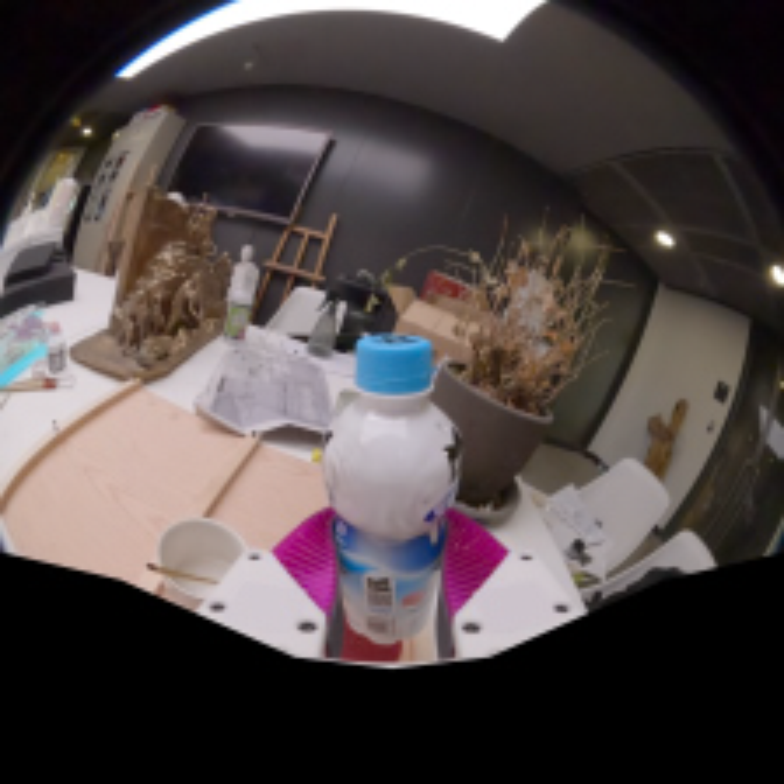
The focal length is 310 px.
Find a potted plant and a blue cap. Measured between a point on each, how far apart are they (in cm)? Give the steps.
Potted plant: pixel (533, 316), depth ≈ 50.4 cm
Blue cap: pixel (386, 362), depth ≈ 9.4 cm
Offset across the image ≈ 28.5 cm
Depth offset = 50.4 - 9.4 = 41.0 cm
Distance = √(offset across the image² + depth offset²) = √(28.5² + 41.0²) = 49.9 cm
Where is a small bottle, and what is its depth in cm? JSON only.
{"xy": [323, 337], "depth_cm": 91.5}
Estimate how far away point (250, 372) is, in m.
0.64
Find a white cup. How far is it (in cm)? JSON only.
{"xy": [201, 544], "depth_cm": 21.1}
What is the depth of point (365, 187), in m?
2.06
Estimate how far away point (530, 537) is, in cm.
48.0
